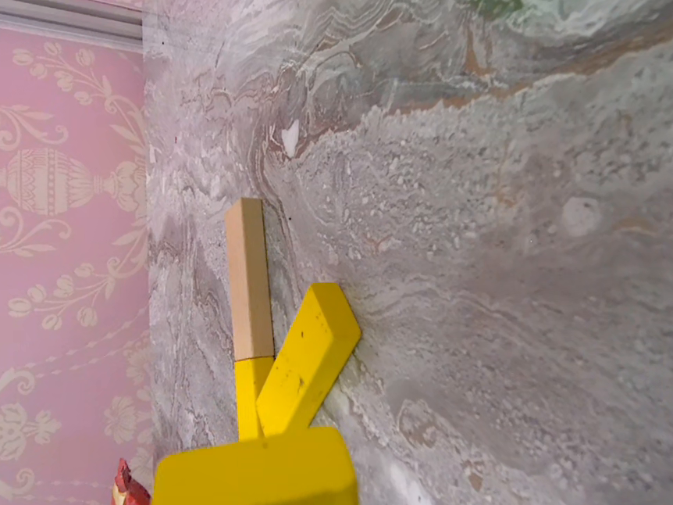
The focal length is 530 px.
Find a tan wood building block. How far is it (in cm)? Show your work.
Pixel: (243, 216)
Endpoints: (242, 199), (254, 358)
Apparent span = sqrt((254 - 242)^2 + (358 - 199)^2) = 159 px
Actual span ≈ 8.9 cm
Depth = focal length * actual span / apparent span = 530 * 8.9 / 159 = 29.7 cm
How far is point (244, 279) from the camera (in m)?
0.31
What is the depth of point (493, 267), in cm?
16.4
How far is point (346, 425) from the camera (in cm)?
23.8
